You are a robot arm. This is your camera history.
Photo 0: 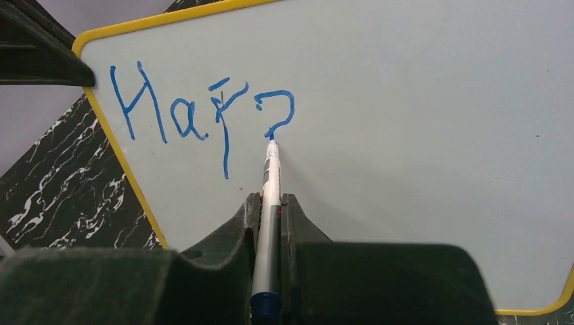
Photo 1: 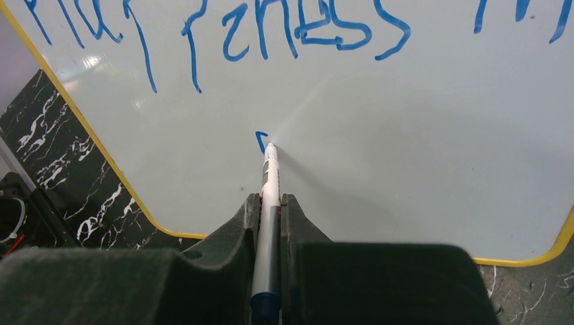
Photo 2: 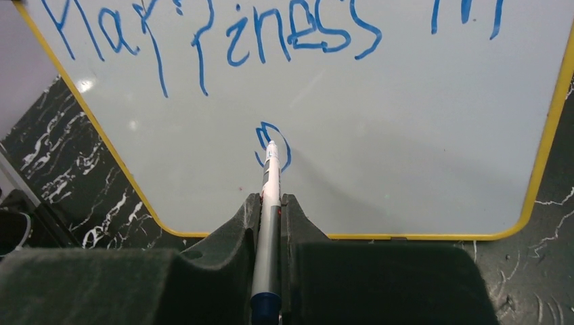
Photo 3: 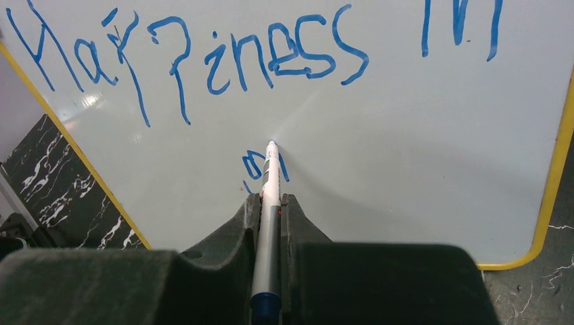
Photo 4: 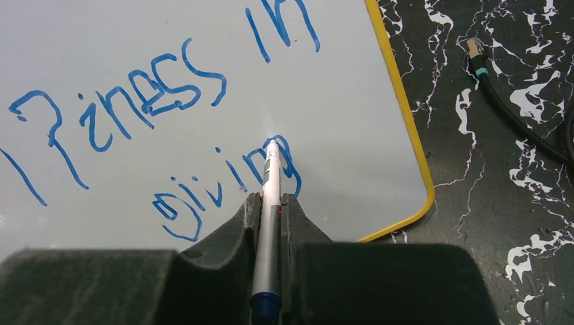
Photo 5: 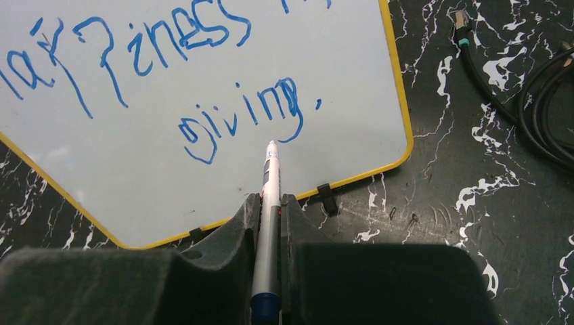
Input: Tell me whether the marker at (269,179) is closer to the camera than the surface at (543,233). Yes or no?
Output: Yes
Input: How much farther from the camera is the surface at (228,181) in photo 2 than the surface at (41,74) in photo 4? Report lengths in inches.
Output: 3.7 in
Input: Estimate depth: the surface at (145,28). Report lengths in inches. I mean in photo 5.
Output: 8.2 in
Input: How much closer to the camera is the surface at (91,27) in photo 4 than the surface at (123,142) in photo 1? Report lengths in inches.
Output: 3.2 in
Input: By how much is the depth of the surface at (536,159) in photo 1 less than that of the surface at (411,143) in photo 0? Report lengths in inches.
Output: 1.4 in
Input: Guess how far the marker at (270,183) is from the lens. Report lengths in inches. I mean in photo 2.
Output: 5.9 in
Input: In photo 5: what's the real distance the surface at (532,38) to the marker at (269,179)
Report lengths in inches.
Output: 14.0 in
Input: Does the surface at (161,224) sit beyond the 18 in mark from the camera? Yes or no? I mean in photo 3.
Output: No
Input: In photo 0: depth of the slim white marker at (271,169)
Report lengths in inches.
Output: 6.3 in
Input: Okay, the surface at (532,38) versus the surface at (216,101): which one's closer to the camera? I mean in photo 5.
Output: The surface at (216,101)
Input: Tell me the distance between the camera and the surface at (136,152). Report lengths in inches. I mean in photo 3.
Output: 9.3 in
